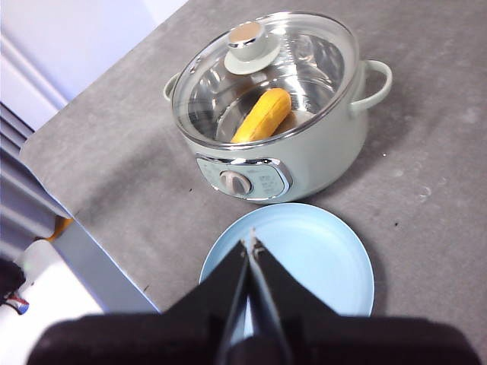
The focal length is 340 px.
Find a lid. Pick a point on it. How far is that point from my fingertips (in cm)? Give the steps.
Where the fingertips would meet: pixel (249, 247), depth ≈ 13.4 cm
Lid: pixel (303, 53), depth ≈ 48.5 cm
Ahead = object depth − fingertip depth = 48.5 − 13.4 = 35.1 cm
Right of the fingertips ≈ 7.6 cm
Down from the fingertips ≈ -20.6 cm
Straight-line distance = √(ahead² + right² + down²) = √(35.1² + 7.6² + (-20.6)²) = 41.4 cm
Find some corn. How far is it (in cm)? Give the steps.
Pixel: (271, 108)
Edges: (251, 111), (276, 129)
Size in pixels = √((276 − 251)² + (129 − 111)²) = 31 px
True size ≈ 4.2 cm
Depth = focal length × true size / size in pixels = 340 × 4.2 / 31 = 46.1 cm
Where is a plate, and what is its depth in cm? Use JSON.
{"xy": [312, 242], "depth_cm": 41.7}
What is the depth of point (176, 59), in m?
0.777
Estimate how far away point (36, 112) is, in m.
1.350
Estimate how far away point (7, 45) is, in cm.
118.4
